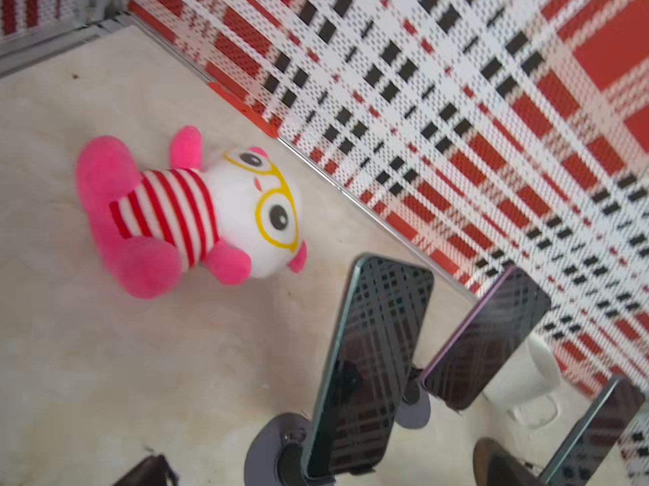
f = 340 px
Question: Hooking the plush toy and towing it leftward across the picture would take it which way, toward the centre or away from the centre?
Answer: Away from the centre

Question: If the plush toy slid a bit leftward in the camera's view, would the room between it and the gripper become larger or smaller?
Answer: Larger

